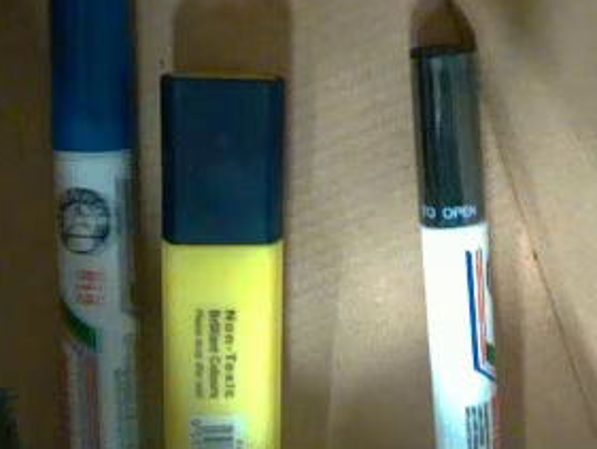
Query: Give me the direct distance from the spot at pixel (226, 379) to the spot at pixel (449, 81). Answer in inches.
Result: Roughly 3.1 in in a straight line.
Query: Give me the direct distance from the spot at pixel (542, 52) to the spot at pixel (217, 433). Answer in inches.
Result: Roughly 4.0 in in a straight line.
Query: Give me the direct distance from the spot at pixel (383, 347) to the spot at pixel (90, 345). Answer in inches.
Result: Roughly 2.6 in in a straight line.
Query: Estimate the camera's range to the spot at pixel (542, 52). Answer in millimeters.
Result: The spot at pixel (542, 52) sits about 110 mm away.
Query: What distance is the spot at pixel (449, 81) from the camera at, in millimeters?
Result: It's about 134 mm away.
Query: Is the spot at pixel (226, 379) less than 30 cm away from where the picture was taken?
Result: yes
